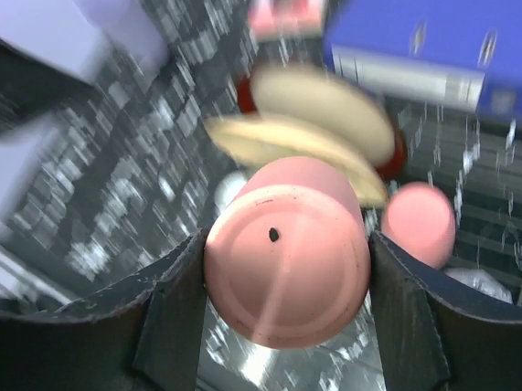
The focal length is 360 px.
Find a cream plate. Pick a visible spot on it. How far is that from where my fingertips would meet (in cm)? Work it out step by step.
Where the fingertips would meet: at (290, 238), depth ≈ 14.9 cm
Cream plate: at (301, 91), depth ≈ 35.4 cm
Forward = object depth − fingertip depth = 35.4 − 14.9 = 20.5 cm
Right of the fingertips ≈ 0.8 cm
Down from the fingertips ≈ -11.9 cm
Total distance = √(forward² + right² + down²) = √(20.5² + 0.8² + (-11.9)²) = 23.7 cm
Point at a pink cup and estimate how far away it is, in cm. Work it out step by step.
Position in the image: (288, 261)
Edges: (205, 270), (365, 238)
Size in the image = √((365 − 205)² + (270 − 238)²) = 163 px
Physical size ≈ 5.6 cm
Distance from the camera = focal length × physical size / size in the image = 360 × 5.6 / 163 = 12.4 cm
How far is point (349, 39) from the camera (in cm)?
46.8
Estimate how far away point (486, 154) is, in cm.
43.9
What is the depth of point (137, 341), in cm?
7.2
